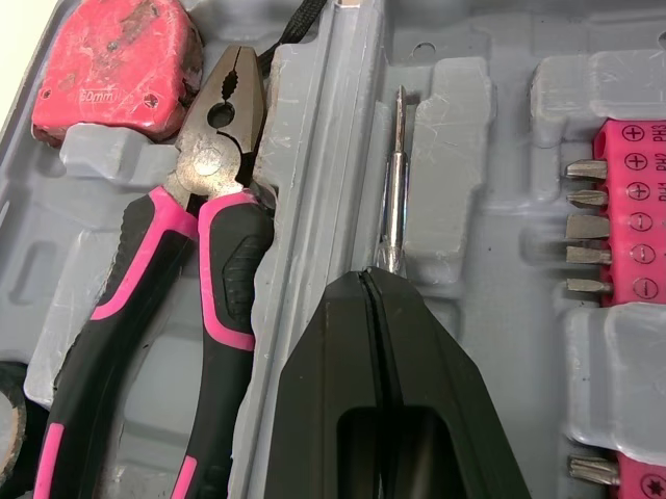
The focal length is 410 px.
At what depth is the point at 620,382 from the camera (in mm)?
82

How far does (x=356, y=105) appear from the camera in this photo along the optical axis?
118 millimetres

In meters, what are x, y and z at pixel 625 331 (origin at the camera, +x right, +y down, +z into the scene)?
(0.062, 0.017, 0.085)

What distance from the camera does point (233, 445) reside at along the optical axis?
10.0 cm

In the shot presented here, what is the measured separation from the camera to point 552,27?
12.6 centimetres

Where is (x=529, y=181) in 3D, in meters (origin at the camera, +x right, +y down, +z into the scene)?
(0.052, -0.019, 0.108)

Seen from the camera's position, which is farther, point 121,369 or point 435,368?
point 121,369

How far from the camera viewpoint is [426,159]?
11.1 cm

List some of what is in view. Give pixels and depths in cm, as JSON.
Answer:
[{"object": "pink bit holder", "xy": [636, 207], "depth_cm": 9.3}, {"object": "slim screwdriver", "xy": [393, 176], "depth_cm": 11.3}, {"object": "tape measure", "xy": [109, 62], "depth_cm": 14.5}]

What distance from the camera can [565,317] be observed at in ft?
0.31

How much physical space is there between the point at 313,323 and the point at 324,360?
0.046 feet

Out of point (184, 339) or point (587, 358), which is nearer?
point (587, 358)

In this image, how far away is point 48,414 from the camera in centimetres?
12.1

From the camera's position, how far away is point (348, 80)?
4.77 inches

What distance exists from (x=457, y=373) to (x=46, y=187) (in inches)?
6.28

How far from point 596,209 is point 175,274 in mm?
120

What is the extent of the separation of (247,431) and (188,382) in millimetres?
27

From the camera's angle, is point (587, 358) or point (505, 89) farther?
point (505, 89)
